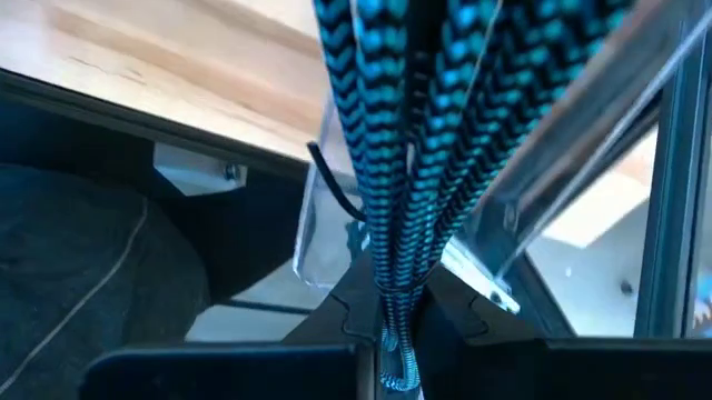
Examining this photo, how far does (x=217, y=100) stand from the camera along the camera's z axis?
0.258m

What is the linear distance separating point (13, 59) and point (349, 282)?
0.908 feet

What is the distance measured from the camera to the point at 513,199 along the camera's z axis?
14.12 inches

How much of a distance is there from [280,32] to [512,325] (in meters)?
0.229

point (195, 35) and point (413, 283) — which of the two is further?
point (195, 35)

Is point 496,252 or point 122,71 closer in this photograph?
point 122,71

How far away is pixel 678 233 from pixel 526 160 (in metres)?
0.131

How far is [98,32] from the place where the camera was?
21.7 centimetres

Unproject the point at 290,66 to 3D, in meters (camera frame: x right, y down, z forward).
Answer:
(-0.050, -0.094, 0.249)

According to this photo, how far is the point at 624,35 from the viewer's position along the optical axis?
0.264 m

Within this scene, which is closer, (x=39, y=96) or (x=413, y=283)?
(x=413, y=283)

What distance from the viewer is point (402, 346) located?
0.087 m

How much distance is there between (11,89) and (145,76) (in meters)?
0.079

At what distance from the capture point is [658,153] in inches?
9.25

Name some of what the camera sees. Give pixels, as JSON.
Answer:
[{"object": "teal braided cable", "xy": [385, 122]}]

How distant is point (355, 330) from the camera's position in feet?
0.198

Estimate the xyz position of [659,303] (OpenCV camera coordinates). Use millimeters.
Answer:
(186, 65, 223)

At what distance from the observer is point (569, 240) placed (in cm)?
43.3
